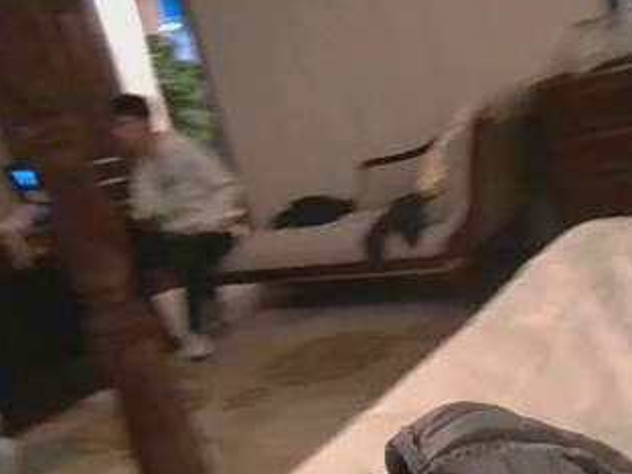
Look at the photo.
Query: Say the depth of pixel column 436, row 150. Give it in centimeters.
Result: 341.5
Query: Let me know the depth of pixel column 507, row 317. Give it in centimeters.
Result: 133.8
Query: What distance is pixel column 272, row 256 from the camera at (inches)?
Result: 157.8
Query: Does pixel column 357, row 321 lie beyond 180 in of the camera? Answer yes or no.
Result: No
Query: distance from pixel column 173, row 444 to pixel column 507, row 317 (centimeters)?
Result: 61.5
